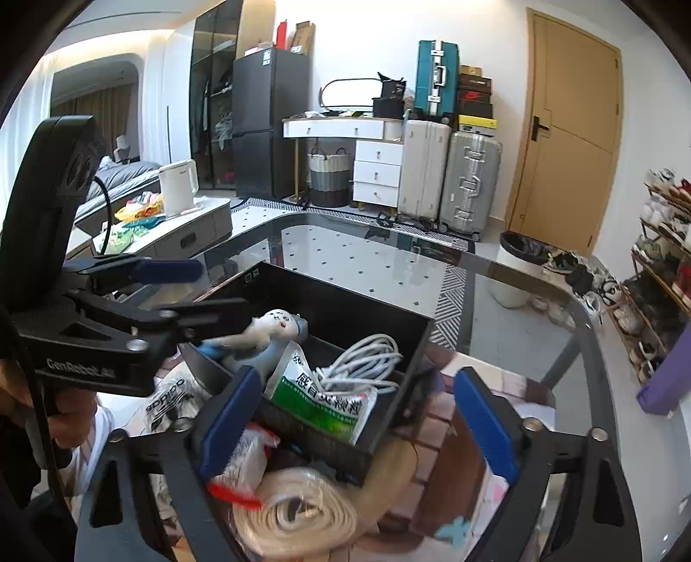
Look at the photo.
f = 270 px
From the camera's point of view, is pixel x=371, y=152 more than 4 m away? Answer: No.
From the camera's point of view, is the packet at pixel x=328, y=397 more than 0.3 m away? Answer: No.
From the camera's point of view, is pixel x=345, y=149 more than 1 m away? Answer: Yes.
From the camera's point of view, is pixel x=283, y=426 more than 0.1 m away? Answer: Yes.
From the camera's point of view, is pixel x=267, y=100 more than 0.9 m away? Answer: Yes.
